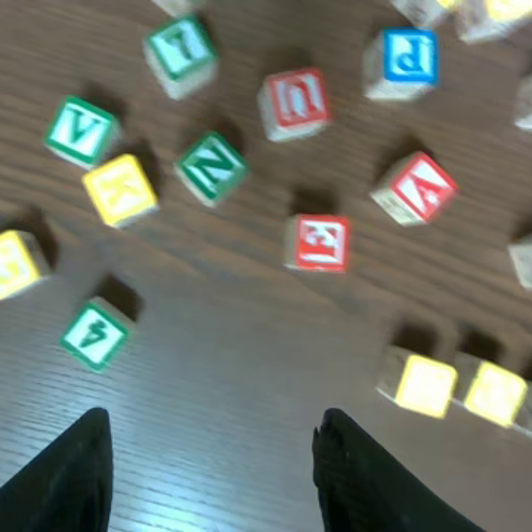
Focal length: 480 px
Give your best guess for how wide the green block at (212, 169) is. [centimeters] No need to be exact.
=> I'd say 3cm.
